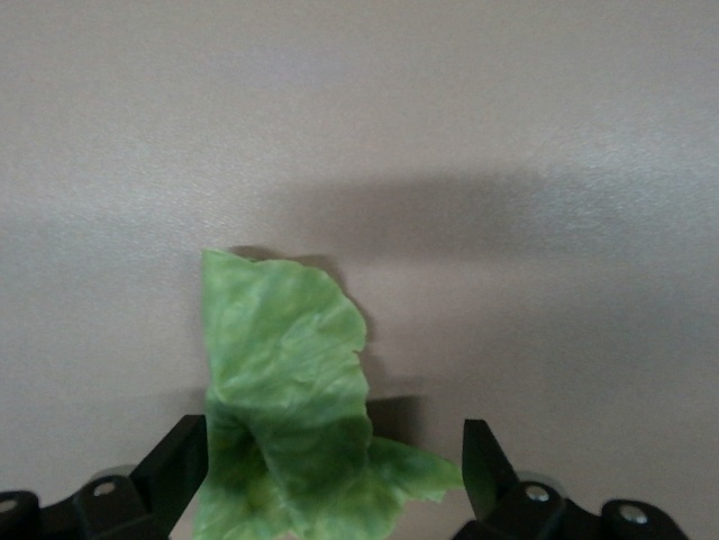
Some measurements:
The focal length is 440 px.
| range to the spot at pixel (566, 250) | 16 cm |
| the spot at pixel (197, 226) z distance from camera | 16 cm |
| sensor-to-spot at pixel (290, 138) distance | 16 cm |
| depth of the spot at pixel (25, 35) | 15 cm |
